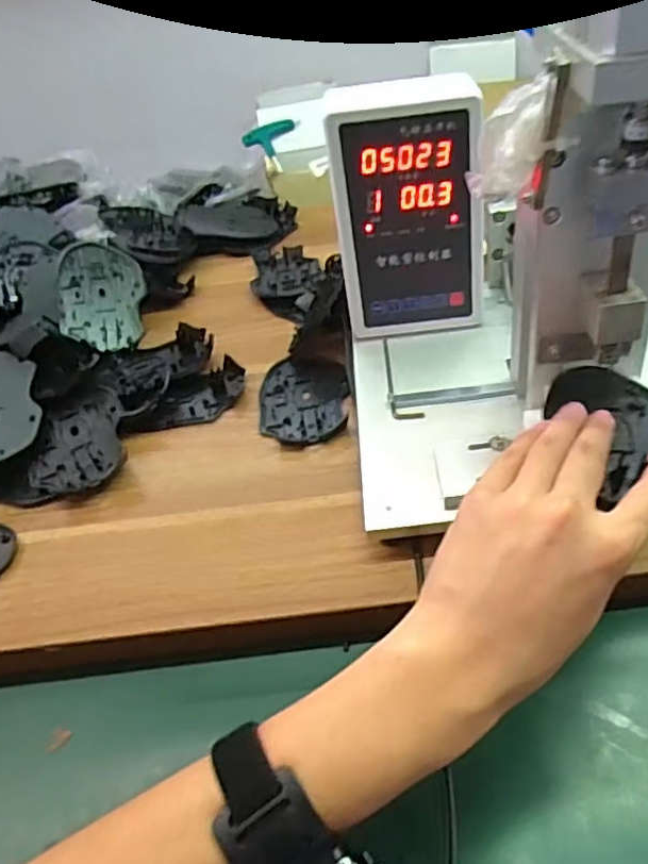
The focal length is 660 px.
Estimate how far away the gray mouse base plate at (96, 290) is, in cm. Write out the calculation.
Edge pixels: (101, 242), (102, 352)
True size ≈ 10.1 cm
Size in pixels = √((102 - 101)² + (352 - 242)²) = 110 px
Depth = focal length × true size / size in pixels = 660 × 10.1 / 110 = 60.6 cm
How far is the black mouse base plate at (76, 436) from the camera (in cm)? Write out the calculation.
Edge pixels: (81, 389), (81, 494)
True size ≈ 8.1 cm
Size in pixels = 494 - 389 = 105 px
Depth = focal length × true size / size in pixels = 660 × 8.1 / 105 = 50.9 cm
